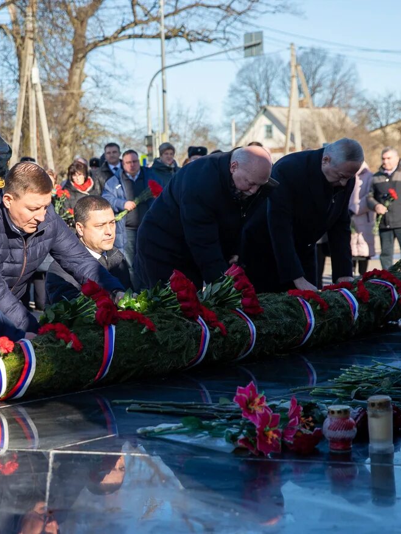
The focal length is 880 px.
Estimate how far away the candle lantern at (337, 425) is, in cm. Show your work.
Edge pixels: (339, 405), (339, 452)
Physical span: about 15.4 cm
Span in pixels = 452 - 405 = 47 px
Depth = focal length * physical span / span in pixels = 880 * 15.4 / 47 = 288.3 cm
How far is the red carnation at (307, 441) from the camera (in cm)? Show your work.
Edge pixels: (288, 449), (321, 429)
Physical span: about 12.7 cm
Span in pixels = sqrt((321 - 288)^2 + (449 - 429)^2) = 39 px
Depth = focal length * physical span / span in pixels = 880 * 12.7 / 39 = 286.6 cm
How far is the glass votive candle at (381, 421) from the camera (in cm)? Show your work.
Edge pixels: (379, 395), (381, 453)
Physical span: about 19.0 cm
Span in pixels = sqrt((381 - 379)^2 + (453 - 395)^2) = 58 px
Depth = focal length * physical span / span in pixels = 880 * 19.0 / 58 = 288.3 cm
